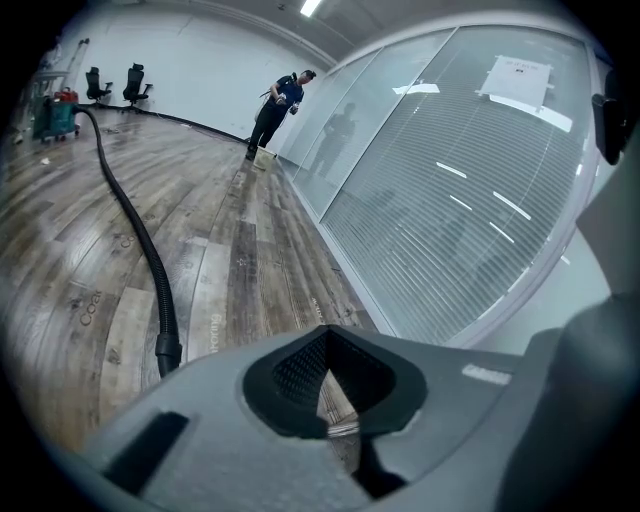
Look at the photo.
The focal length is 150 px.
Is the point at (225, 210) set back farther from the camera than the point at (241, 172)? Yes or no?
No

Can you estimate how far the point at (218, 289) is from the point at (208, 349), in cm?
17.8 cm

How much distance separates the camera from the point at (208, 349), in cm?
26.1 cm

Estimate the camera's range to the point at (218, 289). Give it in cm.
38.8 cm

Report the point-to-point distance between the point at (298, 164) and the point at (241, 172). Give it in cm.
89.2 cm

Who is nearer to the camera, the point at (268, 164) or the point at (465, 276)?
The point at (465, 276)

Length of the straight line joining the point at (225, 210) and the point at (465, 276), in cm?
111.4 cm

